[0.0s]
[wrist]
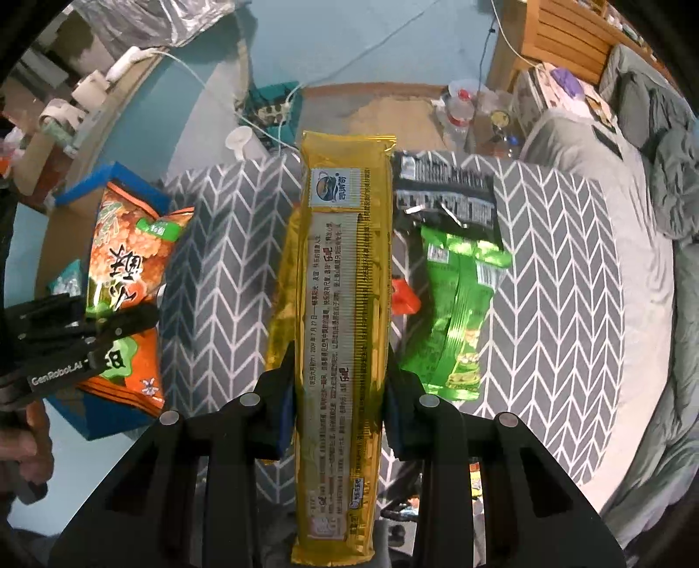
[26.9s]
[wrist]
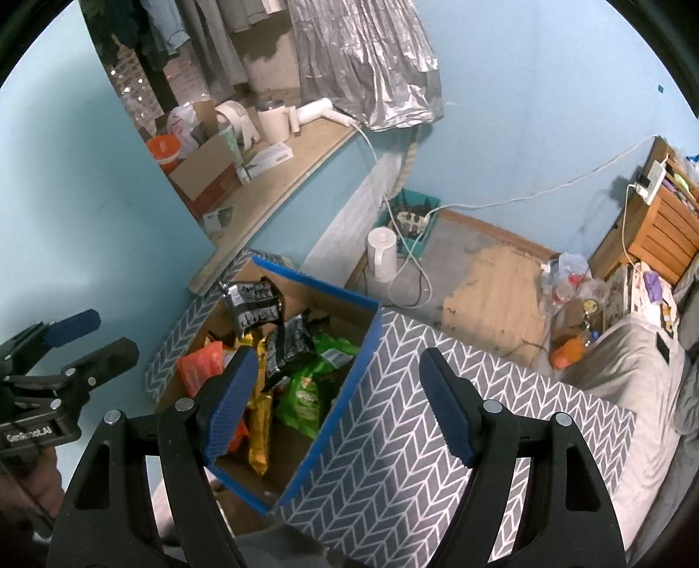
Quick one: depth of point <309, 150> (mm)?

704

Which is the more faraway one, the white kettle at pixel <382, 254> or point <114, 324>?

white kettle at pixel <382, 254>

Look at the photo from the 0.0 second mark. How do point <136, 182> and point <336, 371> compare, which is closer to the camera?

point <336, 371>

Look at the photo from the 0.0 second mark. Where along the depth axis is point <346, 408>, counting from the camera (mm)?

89

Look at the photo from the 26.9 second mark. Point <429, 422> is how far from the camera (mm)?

337

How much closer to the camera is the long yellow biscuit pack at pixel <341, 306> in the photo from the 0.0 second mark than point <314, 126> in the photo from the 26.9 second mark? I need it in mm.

703

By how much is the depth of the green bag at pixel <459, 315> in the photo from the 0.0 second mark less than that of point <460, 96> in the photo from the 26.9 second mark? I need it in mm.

652

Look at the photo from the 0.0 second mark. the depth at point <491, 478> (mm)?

52

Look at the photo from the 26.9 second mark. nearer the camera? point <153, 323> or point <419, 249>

point <153, 323>

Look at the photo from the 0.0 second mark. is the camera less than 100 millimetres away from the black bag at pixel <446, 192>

No

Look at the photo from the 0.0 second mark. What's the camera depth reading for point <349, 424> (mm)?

88

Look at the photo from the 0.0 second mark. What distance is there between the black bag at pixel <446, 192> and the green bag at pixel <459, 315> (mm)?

108

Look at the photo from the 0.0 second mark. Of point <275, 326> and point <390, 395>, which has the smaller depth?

point <390, 395>

